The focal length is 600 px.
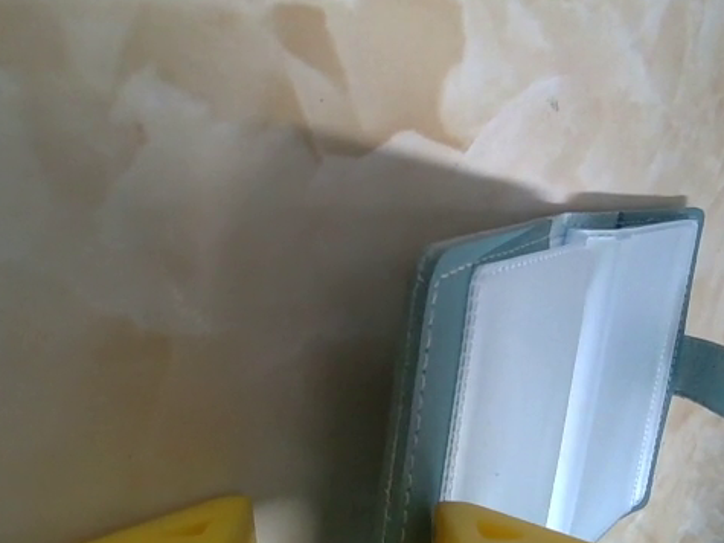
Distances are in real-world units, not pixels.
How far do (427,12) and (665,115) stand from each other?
0.102 m

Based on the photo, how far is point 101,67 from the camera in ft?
0.213

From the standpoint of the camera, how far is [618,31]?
14.2 centimetres

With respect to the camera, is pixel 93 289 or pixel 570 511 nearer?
pixel 93 289

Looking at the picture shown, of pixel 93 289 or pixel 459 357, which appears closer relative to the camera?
pixel 93 289

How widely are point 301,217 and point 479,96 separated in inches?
1.77

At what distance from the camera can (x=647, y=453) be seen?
0.187 meters

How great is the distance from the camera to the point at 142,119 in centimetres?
6.9

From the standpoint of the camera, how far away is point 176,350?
0.078 m

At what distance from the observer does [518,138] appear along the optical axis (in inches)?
4.83

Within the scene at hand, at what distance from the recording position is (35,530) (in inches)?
2.70

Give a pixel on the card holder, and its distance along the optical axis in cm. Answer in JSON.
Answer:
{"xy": [547, 380], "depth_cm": 13.0}

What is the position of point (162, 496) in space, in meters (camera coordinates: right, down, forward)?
(-0.028, 0.031, 0.080)

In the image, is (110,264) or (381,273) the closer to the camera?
(110,264)

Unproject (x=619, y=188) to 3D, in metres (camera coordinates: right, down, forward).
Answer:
(0.067, -0.021, 0.160)

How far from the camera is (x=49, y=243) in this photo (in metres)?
0.064

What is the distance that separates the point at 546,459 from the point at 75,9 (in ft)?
0.408

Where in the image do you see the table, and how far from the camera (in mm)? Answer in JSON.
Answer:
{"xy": [92, 243], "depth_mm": 68}

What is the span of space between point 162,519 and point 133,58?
0.191ft
